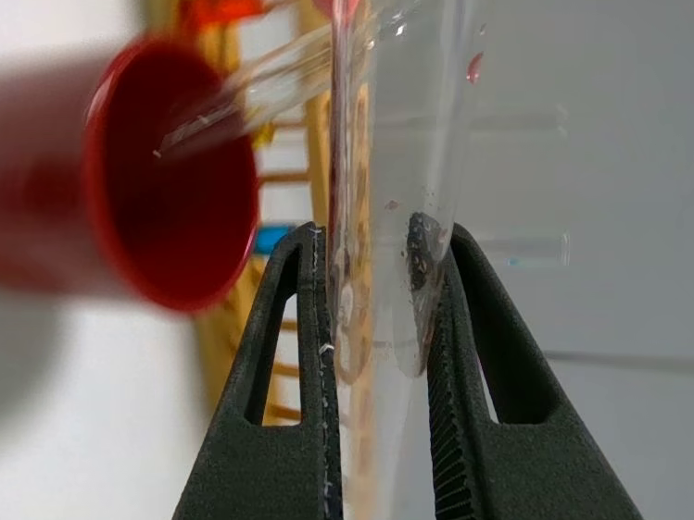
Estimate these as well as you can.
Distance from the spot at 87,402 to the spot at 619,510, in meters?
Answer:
They're about 0.232 m apart.
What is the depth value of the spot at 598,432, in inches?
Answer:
Somewhere near 19.1 in.
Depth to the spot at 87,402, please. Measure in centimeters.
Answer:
Looks like 25.4 cm.
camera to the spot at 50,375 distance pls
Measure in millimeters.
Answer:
I'd say 235 mm.
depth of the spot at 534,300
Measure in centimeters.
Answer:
Its depth is about 48.0 cm.
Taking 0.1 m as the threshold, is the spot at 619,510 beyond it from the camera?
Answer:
no
